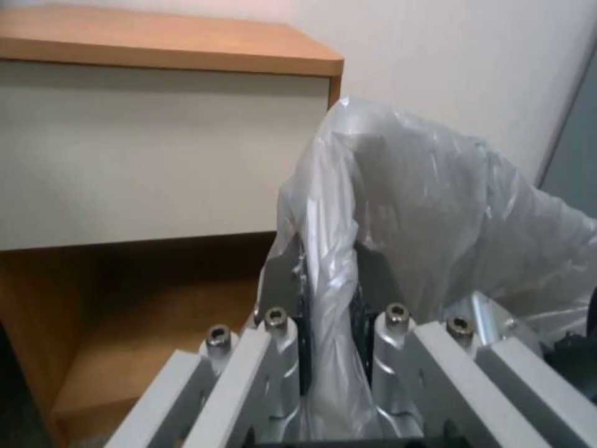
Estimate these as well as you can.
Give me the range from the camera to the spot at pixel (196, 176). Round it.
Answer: That's 35 centimetres.
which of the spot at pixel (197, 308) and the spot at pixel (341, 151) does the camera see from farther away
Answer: The spot at pixel (197, 308) is further.
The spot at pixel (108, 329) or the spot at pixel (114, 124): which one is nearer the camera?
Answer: The spot at pixel (114, 124) is in front.
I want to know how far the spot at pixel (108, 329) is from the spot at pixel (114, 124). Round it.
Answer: 34 centimetres
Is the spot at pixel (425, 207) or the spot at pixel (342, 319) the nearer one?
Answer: The nearer one is the spot at pixel (342, 319).
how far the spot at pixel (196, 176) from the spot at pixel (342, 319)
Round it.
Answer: ~28 centimetres
